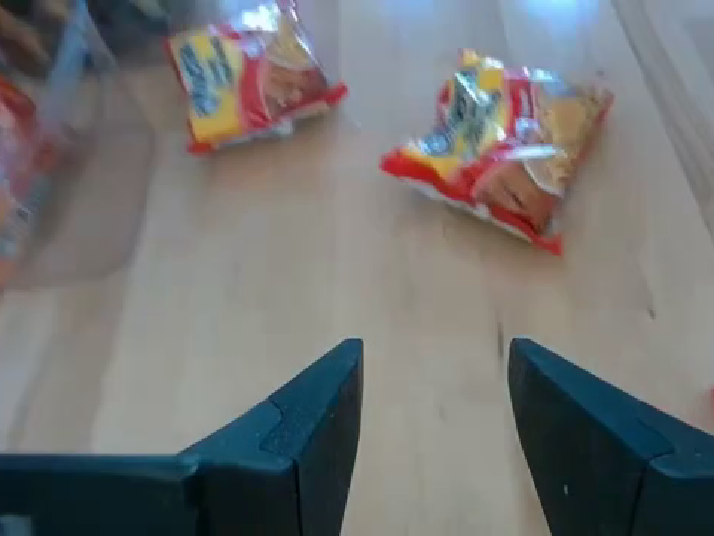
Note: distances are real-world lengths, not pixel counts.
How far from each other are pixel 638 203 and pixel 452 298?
14.1 cm

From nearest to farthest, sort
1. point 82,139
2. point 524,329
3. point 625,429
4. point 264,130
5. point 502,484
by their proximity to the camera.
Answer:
point 625,429, point 502,484, point 524,329, point 264,130, point 82,139

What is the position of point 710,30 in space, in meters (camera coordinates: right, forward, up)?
(0.284, 0.366, 0.191)

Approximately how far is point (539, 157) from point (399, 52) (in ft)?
0.589

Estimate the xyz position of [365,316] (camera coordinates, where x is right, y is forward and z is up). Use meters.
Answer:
(0.005, 0.297, -0.030)

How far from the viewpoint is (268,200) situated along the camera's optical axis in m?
0.352

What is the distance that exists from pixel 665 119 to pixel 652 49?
2.97 inches

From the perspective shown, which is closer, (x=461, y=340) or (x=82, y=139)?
(x=461, y=340)

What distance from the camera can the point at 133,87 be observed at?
436mm

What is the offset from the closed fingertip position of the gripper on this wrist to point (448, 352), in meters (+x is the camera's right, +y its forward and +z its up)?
(0.036, 0.169, -0.029)

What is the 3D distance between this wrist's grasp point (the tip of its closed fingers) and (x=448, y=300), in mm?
189

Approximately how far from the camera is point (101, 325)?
32.3cm

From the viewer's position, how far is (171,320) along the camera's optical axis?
31.6cm

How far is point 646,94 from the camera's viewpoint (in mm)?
346

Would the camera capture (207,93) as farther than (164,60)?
No

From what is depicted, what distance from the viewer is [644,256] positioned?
286 millimetres

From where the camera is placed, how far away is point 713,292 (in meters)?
0.268

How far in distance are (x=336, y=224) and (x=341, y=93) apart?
0.102 m

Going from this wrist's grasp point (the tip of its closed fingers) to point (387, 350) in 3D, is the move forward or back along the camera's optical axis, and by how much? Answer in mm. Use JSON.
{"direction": "forward", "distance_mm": 175}

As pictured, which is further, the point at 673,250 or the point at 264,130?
the point at 264,130

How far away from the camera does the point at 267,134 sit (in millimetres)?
365

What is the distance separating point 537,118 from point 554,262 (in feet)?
0.309

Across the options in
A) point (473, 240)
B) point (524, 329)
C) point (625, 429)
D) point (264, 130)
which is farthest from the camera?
point (264, 130)

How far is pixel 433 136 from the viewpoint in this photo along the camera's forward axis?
0.311 m

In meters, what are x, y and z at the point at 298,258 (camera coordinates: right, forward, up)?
(-0.038, 0.324, 0.006)

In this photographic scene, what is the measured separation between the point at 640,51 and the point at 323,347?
33.8 cm

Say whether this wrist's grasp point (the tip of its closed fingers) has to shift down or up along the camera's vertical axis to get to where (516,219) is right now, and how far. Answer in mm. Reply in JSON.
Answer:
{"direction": "up", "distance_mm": 49}
